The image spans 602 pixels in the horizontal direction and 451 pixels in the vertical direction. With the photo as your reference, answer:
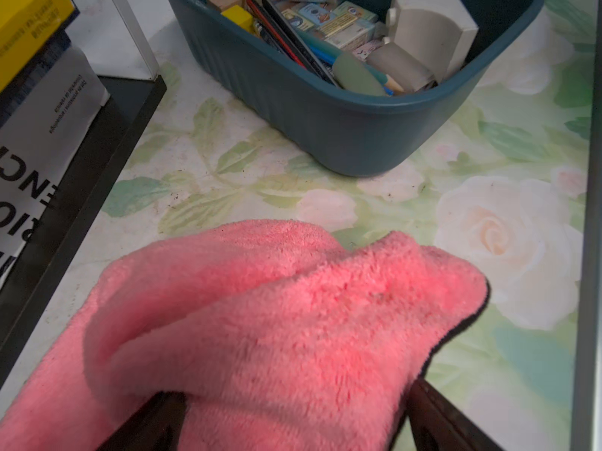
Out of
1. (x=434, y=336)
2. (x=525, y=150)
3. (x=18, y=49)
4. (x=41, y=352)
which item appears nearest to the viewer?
(x=434, y=336)

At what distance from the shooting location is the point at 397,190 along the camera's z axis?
0.173 metres

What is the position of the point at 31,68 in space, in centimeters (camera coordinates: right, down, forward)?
(-15.0, -8.2, 14.3)

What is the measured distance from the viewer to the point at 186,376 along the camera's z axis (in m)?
0.076

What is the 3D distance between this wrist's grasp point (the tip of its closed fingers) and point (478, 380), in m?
0.098

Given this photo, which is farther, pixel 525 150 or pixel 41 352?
pixel 525 150

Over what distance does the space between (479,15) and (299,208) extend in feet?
0.562

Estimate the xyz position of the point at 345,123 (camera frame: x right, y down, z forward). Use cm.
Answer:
(2.2, -4.8, 13.1)

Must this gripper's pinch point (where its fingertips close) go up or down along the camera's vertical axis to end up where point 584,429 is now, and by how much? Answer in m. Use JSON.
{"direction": "down", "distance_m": 0.031}

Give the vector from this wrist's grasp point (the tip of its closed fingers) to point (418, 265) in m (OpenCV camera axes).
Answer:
(0.045, -0.042, 0.001)

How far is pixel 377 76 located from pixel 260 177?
3.89 inches

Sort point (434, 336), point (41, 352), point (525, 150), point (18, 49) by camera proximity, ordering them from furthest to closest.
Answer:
point (525, 150), point (41, 352), point (18, 49), point (434, 336)

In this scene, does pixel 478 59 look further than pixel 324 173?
No

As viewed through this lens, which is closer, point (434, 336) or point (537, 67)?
point (434, 336)

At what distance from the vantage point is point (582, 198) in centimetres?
17.0

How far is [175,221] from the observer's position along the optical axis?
0.544ft

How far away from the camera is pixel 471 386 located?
0.403ft

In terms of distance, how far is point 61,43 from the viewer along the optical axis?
0.159m

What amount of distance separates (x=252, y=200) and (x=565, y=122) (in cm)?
23.9

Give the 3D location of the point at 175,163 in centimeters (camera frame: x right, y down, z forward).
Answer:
(-9.3, -4.2, 18.7)

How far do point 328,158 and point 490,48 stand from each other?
0.091m

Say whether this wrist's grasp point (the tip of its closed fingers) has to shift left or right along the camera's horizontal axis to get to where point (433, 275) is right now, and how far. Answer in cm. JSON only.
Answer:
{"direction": "right", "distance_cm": 5.1}

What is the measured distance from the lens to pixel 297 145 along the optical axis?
19.1 centimetres

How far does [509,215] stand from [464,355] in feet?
0.299

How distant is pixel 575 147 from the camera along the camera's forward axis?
0.188 m

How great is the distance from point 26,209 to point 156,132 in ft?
0.309

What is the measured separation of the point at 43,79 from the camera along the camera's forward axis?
0.506 ft
